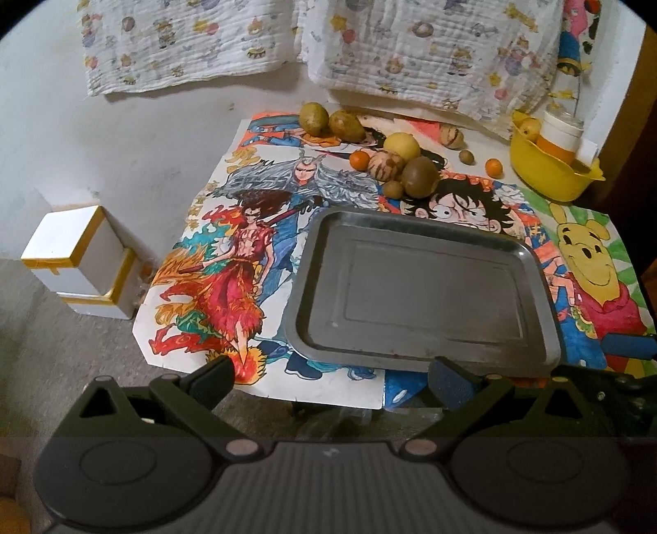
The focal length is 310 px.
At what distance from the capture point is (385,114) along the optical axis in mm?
527

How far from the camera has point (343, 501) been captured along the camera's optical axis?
0.04 metres

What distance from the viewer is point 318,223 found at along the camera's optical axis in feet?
1.18

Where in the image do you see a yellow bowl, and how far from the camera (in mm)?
[546, 173], 401 mm

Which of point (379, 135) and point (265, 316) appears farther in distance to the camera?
point (379, 135)

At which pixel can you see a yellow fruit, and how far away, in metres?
[401,147], 0.431 metres

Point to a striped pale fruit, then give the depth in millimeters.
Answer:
[384, 165], 409 millimeters

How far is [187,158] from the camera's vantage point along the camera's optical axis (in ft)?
2.10

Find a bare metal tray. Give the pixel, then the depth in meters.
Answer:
(324, 263), 0.343 meters

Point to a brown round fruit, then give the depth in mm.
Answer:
(419, 177), 384 mm

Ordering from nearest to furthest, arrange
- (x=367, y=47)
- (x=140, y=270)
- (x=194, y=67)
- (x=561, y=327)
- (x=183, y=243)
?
(x=561, y=327) < (x=183, y=243) < (x=367, y=47) < (x=194, y=67) < (x=140, y=270)

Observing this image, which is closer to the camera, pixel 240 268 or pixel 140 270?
pixel 240 268

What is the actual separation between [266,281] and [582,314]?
0.38m

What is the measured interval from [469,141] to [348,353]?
52.9cm

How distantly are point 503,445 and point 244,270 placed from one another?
1.033 feet

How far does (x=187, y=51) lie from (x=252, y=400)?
35.37 inches

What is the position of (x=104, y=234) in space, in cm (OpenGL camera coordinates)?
(-76.0, 16.7, -79.9)

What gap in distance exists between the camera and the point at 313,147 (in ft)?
1.59

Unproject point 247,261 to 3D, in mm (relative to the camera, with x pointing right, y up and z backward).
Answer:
(-97, 27, -340)

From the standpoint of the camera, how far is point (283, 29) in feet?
1.24

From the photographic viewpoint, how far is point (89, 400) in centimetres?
6.3

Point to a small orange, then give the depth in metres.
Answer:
[360, 160], 0.434 metres

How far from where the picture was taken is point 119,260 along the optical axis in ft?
2.95
